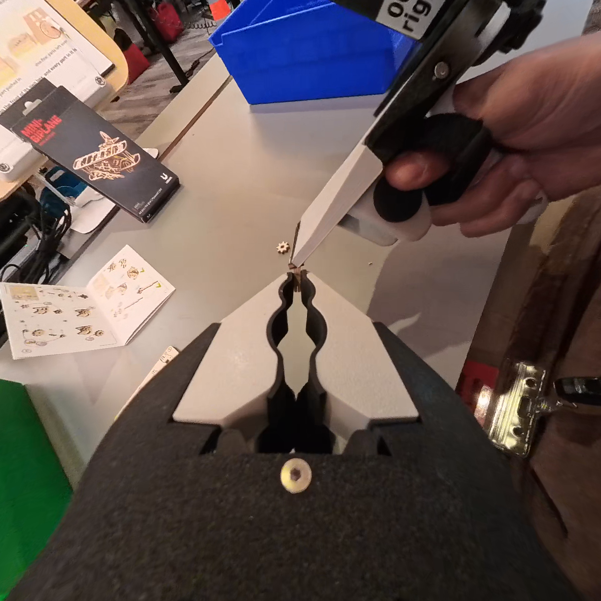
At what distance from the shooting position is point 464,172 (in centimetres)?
12.0

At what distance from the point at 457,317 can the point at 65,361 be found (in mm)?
457

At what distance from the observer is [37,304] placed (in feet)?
1.019

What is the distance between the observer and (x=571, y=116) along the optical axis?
114 mm

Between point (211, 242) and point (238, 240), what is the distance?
4.4 cm

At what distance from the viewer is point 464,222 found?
0.535 feet

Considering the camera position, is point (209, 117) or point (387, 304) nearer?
point (387, 304)

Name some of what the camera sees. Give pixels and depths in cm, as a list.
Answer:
- grey table (227, 169): 40.4 cm

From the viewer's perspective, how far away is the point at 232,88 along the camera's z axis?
1.775 feet

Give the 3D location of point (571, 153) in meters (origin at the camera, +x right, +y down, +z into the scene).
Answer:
(0.140, -0.076, 0.130)

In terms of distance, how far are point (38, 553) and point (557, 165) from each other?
0.409 metres

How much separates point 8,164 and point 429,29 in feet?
1.706

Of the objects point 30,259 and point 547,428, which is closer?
point 547,428

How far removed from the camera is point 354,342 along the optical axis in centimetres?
8.7

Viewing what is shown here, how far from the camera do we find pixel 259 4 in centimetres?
43.8

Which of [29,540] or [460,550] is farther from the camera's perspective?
[29,540]

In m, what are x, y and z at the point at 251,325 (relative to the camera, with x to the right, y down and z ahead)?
(-0.018, 0.009, 0.095)

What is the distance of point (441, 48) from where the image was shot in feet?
0.326
